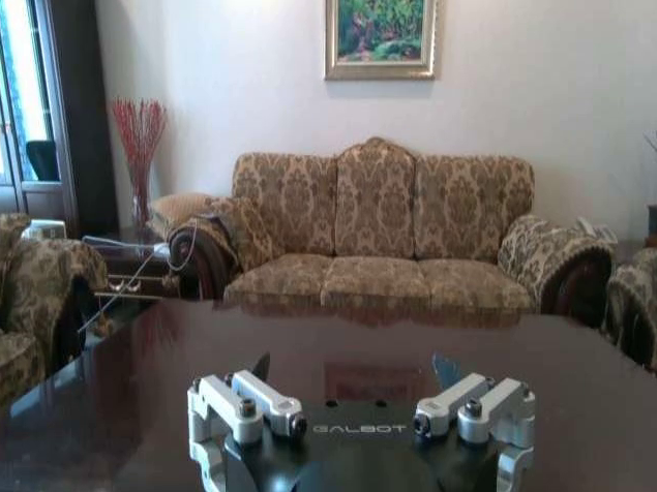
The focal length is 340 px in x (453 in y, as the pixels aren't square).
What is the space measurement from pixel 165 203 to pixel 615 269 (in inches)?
103.95

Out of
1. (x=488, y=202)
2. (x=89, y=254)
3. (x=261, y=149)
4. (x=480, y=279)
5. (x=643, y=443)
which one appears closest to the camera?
(x=643, y=443)

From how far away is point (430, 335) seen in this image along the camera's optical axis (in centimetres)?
118.8

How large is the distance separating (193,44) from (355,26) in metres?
1.26

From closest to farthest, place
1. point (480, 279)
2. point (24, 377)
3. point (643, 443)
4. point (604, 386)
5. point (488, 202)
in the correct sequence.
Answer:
point (643, 443)
point (604, 386)
point (24, 377)
point (480, 279)
point (488, 202)

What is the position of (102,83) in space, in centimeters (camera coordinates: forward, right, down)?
(272.3, -182.0, -98.5)

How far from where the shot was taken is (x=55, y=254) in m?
1.41

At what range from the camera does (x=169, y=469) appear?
26.18 inches

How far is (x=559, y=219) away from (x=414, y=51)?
1.41m

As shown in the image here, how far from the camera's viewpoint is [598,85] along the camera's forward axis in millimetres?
2343

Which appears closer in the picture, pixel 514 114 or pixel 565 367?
pixel 565 367

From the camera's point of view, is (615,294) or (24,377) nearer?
(24,377)

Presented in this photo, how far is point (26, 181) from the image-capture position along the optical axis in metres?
2.55

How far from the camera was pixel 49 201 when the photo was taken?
2533 mm

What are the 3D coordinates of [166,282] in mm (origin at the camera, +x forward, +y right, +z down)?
(1927, -930, 158)

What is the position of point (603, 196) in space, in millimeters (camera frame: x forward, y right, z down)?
(2434, 2012, -269)

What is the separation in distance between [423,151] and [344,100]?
668mm

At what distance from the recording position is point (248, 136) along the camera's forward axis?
268.3 centimetres

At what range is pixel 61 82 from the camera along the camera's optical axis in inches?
93.05

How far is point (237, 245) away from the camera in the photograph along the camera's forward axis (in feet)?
6.49

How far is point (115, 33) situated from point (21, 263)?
1920mm

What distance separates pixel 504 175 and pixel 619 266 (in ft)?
2.61

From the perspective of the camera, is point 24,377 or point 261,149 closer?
point 24,377
